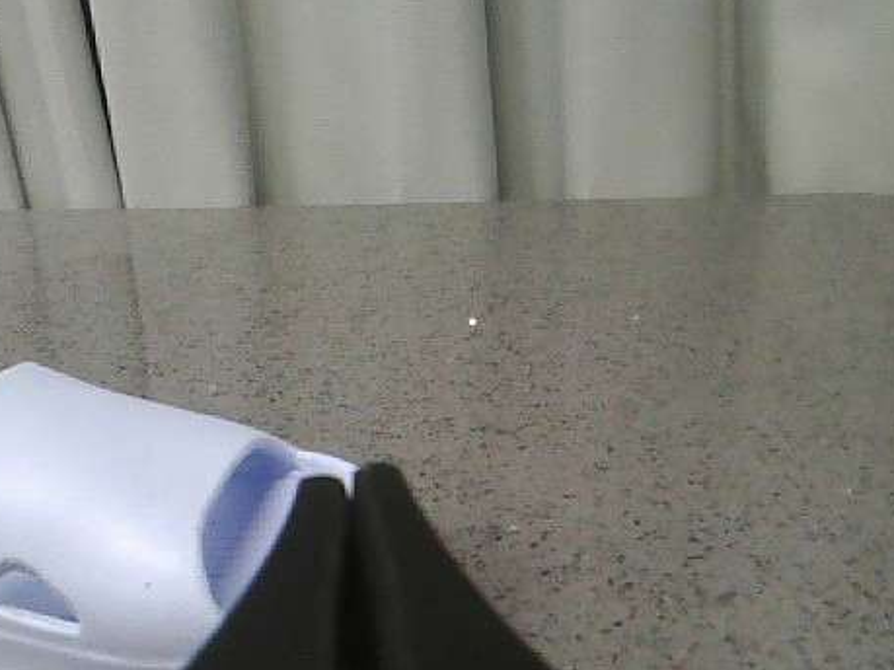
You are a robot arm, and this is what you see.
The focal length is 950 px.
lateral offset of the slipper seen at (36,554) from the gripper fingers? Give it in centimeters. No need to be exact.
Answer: left: 7 cm
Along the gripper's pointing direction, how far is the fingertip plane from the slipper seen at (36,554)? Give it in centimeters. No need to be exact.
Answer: approximately 9 cm
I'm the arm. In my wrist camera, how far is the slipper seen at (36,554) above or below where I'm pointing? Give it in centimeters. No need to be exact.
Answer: down: 7 cm
